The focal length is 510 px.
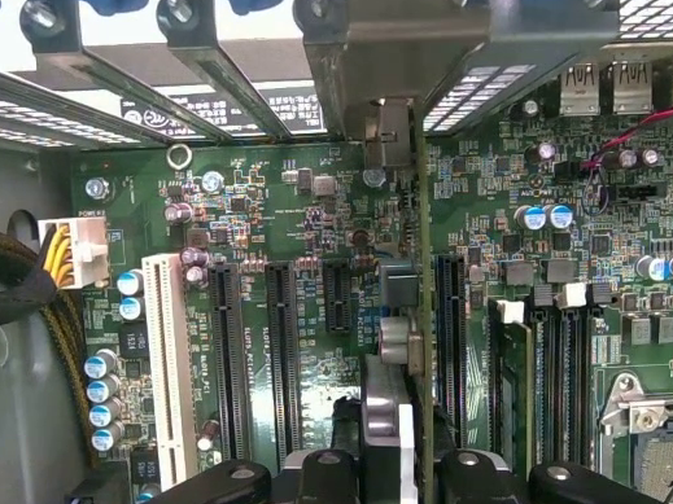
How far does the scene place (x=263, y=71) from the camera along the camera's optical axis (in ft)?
0.316

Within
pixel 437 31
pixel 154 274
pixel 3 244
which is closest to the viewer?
pixel 437 31

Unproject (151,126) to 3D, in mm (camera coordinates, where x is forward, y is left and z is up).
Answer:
(149, 53, 36)

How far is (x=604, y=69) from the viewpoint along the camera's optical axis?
0.549ft

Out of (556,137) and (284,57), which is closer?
(284,57)

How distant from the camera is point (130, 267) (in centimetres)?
19.0

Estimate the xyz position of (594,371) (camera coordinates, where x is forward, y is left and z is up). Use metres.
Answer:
(0.191, -0.099, -0.046)

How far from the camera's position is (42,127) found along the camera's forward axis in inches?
5.37

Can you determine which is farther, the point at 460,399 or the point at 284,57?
the point at 460,399

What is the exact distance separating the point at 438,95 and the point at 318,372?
0.384 ft

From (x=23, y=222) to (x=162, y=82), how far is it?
10.6cm

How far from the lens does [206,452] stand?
0.192 m

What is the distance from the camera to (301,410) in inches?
7.61

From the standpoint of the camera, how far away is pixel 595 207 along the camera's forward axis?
0.184 m

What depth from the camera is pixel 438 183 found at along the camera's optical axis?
0.609ft

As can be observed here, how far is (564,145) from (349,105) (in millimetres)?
101

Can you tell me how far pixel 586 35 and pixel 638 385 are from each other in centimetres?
16.1
